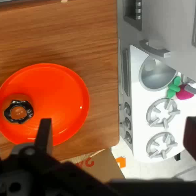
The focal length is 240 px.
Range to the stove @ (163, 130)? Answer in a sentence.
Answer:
Relative to the camera, the stove @ (163, 130) sits at a depth of 1114 mm.
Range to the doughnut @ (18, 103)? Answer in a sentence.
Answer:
The doughnut @ (18, 103) is at a depth of 427 mm.
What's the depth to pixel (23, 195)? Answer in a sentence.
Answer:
The estimated depth of pixel (23, 195) from the camera is 112 mm.
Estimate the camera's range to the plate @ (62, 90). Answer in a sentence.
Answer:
The z-distance from the camera to the plate @ (62, 90) is 467 mm.
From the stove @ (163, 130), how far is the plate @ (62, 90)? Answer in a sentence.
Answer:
Taking depth into account, the stove @ (163, 130) and the plate @ (62, 90) are 758 mm apart.
